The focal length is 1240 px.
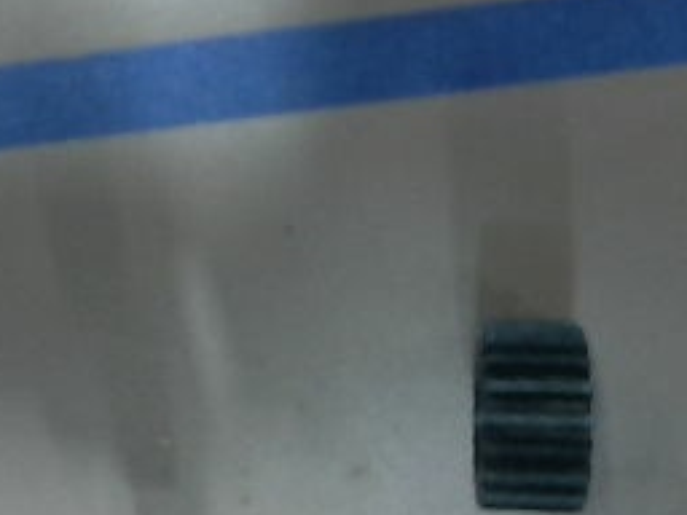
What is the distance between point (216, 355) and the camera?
15.5 centimetres

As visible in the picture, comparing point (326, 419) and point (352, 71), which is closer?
point (352, 71)

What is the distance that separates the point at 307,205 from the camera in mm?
145

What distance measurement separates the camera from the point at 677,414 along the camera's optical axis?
155mm

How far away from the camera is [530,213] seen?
0.14 metres

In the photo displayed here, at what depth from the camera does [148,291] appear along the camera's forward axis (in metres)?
0.15

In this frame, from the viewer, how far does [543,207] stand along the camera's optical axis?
14.4 cm

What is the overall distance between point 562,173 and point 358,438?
43mm

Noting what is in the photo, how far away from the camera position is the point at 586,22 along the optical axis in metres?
0.13

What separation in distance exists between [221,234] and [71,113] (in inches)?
0.87

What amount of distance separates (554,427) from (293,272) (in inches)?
1.43

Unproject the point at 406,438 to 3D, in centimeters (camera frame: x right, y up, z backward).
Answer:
(0.8, -2.3, -15.9)

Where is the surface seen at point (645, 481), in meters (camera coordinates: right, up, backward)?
(0.038, -0.028, -0.160)

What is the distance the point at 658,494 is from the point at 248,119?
72 mm

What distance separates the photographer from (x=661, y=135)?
0.14 m

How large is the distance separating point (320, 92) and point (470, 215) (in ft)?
0.07

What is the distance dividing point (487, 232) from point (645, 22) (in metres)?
0.03

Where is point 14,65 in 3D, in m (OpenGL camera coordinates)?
(-0.036, 0.021, -0.139)

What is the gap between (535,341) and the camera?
15.1 cm
